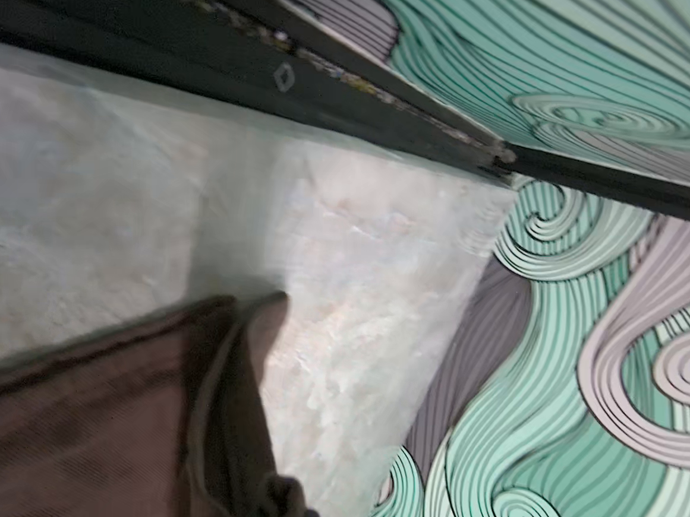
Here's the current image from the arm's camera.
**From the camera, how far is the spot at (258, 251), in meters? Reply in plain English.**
The spot at (258, 251) sits 0.208 meters from the camera.

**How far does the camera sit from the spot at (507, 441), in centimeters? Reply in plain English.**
From where the picture was taken, the spot at (507, 441) is about 61.5 centimeters away.

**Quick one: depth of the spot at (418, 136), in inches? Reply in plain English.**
In camera coordinates, the spot at (418, 136) has a depth of 15.7 inches.

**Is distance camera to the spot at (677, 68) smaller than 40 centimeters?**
Yes.

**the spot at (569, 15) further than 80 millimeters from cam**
Yes.

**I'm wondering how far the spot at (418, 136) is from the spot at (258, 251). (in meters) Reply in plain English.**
Measured in 3D, the distance from the spot at (258, 251) to the spot at (418, 136) is 0.241 meters.

